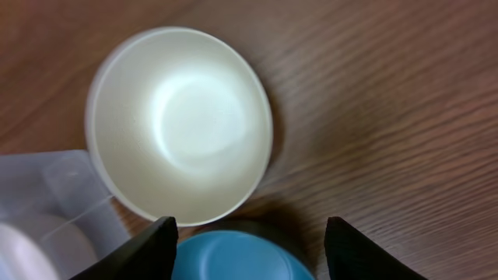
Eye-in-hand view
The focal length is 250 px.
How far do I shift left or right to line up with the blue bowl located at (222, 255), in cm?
About 2.9 centimeters to the left, I think.
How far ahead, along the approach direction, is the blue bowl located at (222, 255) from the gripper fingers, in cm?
Estimated 13.4 centimeters.
